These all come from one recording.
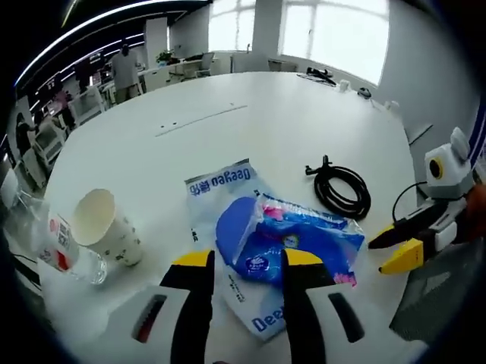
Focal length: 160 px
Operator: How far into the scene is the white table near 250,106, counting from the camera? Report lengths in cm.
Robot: 46.6 centimetres.
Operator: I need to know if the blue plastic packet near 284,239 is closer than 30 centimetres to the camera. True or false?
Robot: True.
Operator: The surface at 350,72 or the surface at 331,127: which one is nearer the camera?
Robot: The surface at 331,127.
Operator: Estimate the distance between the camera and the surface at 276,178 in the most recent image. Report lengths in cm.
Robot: 25.5 centimetres.
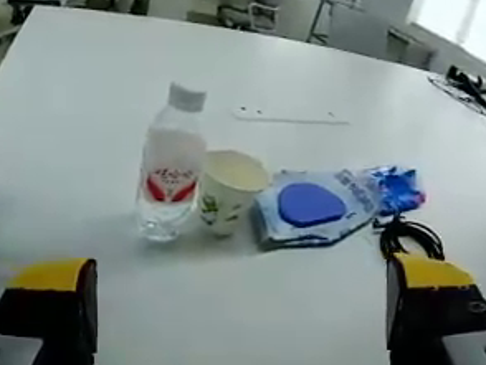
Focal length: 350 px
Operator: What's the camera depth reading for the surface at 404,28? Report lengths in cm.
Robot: 275.3 centimetres.
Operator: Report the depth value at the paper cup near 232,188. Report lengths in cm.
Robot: 35.0 centimetres.
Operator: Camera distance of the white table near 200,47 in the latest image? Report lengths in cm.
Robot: 89.6 centimetres.
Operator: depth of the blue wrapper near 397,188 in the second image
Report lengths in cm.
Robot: 57.8 centimetres.
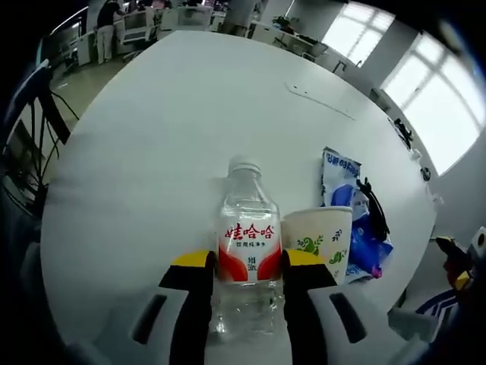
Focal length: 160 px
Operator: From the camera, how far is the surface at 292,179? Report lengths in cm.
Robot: 22.1 centimetres.
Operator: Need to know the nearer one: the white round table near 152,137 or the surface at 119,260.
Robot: The surface at 119,260.
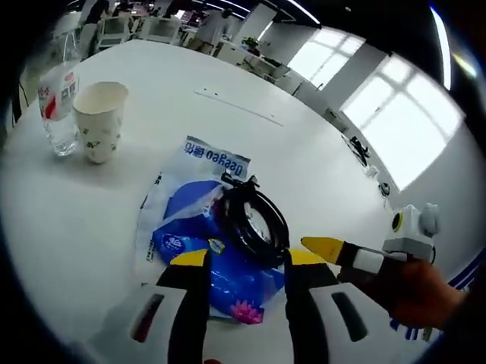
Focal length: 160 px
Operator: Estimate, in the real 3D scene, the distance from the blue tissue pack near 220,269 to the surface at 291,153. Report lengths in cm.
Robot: 33.9 centimetres.
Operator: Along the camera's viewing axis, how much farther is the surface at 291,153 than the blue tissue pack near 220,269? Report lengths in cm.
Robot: 26.8 centimetres.
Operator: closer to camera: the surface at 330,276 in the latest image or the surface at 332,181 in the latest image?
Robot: The surface at 330,276 in the latest image.
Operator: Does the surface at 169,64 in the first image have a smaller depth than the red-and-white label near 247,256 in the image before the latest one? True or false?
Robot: False.
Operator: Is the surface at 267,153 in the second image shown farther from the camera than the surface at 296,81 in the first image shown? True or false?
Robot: False.
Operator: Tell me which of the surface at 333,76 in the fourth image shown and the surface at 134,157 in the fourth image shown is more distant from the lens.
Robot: The surface at 333,76 in the fourth image shown.
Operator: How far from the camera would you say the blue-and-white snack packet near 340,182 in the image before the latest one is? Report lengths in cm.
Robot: 23.4 centimetres.
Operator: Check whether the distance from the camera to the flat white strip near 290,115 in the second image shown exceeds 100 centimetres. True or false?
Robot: False.
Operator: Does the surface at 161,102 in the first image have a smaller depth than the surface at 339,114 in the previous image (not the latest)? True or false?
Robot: False.
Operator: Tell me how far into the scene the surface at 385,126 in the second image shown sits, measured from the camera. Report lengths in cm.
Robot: 83.4 centimetres.
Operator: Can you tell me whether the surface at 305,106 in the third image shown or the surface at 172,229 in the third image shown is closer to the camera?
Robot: The surface at 172,229 in the third image shown.
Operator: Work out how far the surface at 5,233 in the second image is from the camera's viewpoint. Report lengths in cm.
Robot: 30.4 centimetres.
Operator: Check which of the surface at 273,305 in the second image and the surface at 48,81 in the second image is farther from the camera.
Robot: The surface at 48,81 in the second image.
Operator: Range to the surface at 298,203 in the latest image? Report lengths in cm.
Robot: 29.2 centimetres.
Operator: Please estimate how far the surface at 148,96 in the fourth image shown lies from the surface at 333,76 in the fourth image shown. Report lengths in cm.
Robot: 348.7 centimetres.
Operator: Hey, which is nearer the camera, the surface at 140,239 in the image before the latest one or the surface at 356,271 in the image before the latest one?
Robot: The surface at 140,239 in the image before the latest one.
